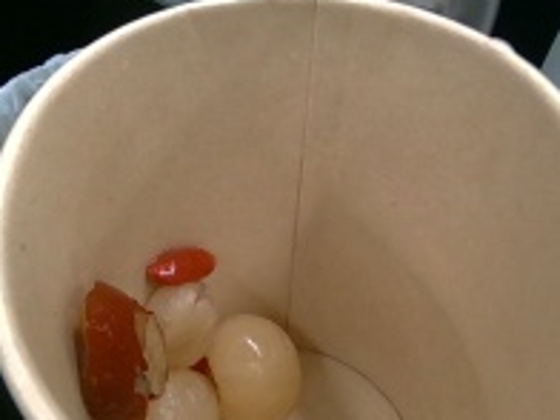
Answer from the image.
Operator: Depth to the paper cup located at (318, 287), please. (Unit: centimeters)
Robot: Depth: 16.6 cm.
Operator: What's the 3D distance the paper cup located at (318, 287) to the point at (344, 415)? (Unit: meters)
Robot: About 0.034 m.
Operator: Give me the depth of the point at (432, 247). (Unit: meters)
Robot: Around 0.128 m.
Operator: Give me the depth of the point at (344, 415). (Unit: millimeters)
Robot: That's 163 mm.
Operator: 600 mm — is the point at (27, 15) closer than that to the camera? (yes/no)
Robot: no
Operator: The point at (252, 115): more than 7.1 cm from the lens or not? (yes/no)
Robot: yes
